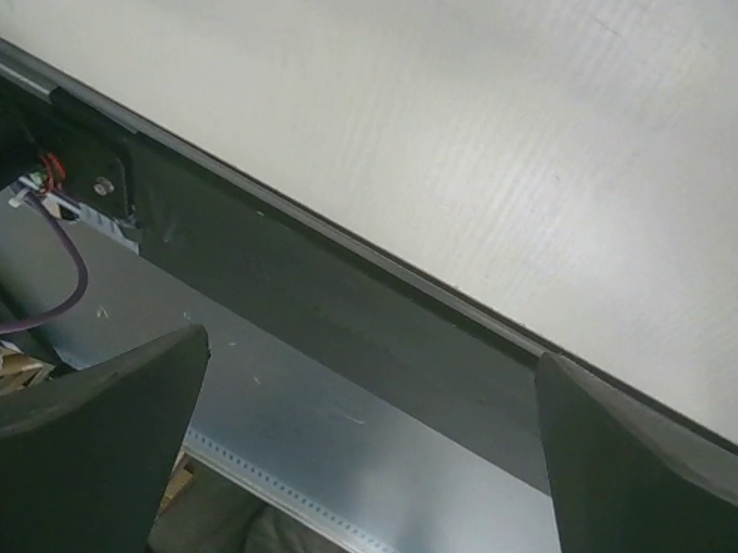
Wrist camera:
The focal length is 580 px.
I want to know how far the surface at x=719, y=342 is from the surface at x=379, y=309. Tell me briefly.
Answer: Roughly 0.206 m in a straight line.
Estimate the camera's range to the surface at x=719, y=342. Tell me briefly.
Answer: Depth: 0.310 m.
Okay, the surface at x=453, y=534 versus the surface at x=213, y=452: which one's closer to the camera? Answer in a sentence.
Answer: Pretty sure it's the surface at x=453, y=534.
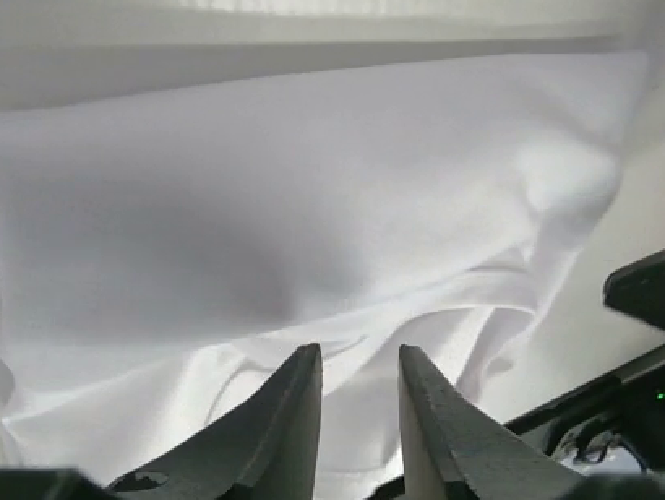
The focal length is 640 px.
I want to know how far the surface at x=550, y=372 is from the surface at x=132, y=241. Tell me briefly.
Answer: Roughly 0.334 m in a straight line.
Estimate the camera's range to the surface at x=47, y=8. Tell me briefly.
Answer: Depth: 0.129 m.
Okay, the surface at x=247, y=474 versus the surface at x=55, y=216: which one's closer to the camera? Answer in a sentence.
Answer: Pretty sure it's the surface at x=247, y=474.
